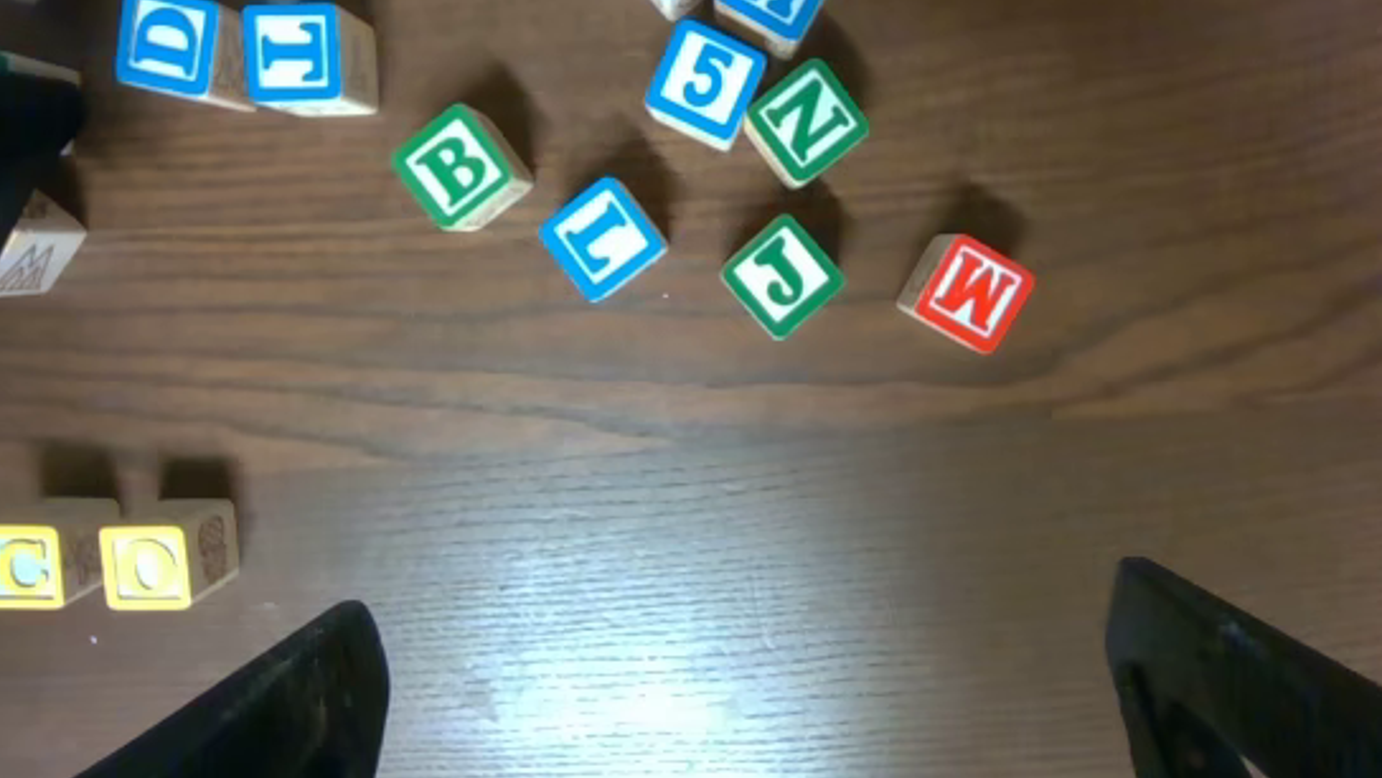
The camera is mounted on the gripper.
Would a coin placed midway between the blue block located at (600, 235) and the wooden block located at (966, 291) be on the right of the wooden block located at (966, 291) in the photo?
Answer: no
If the blue block located at (600, 235) tows the wooden block located at (966, 291) behind it, which way is the pair heading in the image, right or left?
Answer: left
